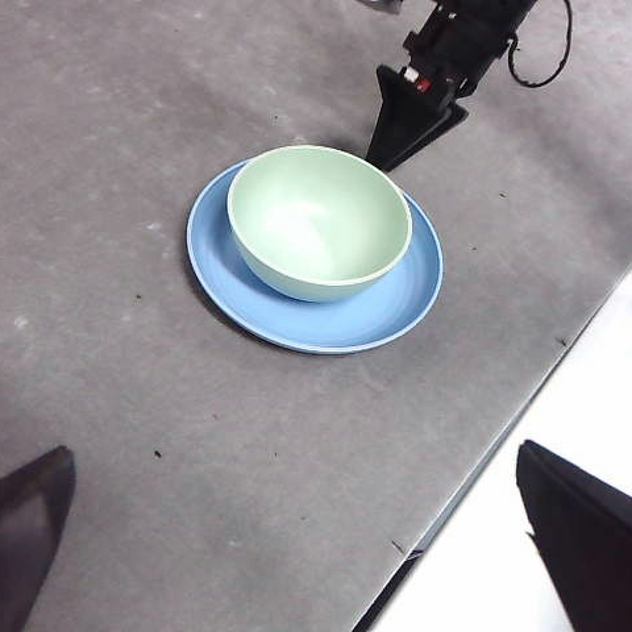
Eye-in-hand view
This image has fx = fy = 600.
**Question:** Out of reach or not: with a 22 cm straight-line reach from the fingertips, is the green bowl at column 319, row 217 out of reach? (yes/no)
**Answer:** yes

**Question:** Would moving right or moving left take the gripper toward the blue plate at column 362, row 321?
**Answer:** right

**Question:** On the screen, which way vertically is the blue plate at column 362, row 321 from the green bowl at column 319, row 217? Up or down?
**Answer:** down

